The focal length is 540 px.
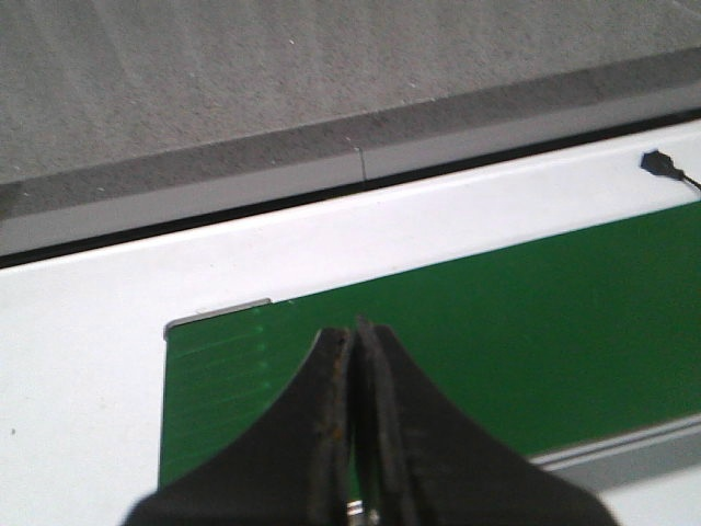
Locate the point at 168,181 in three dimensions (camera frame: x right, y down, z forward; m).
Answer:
(-0.181, -0.057, 0.533)

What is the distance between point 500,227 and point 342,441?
1.516 feet

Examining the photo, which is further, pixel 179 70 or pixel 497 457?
pixel 179 70

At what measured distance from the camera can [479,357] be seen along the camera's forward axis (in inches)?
13.29

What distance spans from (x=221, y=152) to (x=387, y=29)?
0.208 metres

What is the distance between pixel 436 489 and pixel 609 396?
0.952 ft

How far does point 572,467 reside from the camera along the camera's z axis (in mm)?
331

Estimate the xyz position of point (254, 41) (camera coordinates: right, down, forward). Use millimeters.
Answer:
(-95, -194, 531)

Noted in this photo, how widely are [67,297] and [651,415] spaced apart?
492mm

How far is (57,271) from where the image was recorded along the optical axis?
0.550 m

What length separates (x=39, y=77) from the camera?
51.8 centimetres

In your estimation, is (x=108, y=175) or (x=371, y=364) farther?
(x=108, y=175)

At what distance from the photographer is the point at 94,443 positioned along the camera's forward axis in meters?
0.401

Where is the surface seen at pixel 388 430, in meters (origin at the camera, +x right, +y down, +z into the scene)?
(0.005, 0.028, 0.079)

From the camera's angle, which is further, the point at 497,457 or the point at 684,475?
the point at 684,475

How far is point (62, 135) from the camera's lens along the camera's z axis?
551 millimetres

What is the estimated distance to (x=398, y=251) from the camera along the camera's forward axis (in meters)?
0.510

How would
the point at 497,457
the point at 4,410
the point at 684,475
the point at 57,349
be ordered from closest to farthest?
1. the point at 497,457
2. the point at 684,475
3. the point at 4,410
4. the point at 57,349

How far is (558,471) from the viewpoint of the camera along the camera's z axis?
328 mm

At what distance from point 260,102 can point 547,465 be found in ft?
1.380

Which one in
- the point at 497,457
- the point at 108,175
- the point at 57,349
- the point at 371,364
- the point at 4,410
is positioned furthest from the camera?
the point at 108,175

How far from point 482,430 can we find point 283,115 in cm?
48.5

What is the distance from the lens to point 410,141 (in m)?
0.554
